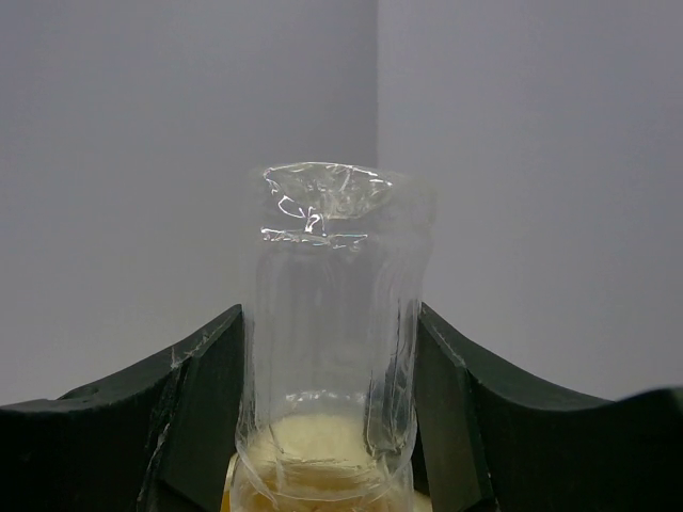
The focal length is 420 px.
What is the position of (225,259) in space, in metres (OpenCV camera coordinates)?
(-0.155, 0.001, 0.554)

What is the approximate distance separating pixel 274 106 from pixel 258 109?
20mm

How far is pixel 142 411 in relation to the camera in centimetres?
7.0

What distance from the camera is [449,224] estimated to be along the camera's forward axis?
51.1cm

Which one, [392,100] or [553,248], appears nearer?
[553,248]

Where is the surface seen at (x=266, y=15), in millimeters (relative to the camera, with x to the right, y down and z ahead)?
(-89, -281, 482)

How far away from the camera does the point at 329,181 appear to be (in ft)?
0.651

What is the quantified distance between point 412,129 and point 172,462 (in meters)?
0.520

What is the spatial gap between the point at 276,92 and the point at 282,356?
0.404m

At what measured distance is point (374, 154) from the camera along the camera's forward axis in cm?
59.6

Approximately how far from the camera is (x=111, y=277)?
0.503 m

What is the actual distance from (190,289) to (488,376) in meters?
0.516

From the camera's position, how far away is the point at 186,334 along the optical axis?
55.8 centimetres

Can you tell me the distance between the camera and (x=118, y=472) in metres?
0.063

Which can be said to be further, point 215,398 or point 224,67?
point 224,67

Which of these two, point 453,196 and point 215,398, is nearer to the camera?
point 215,398

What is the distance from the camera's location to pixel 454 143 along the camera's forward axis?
48.5cm

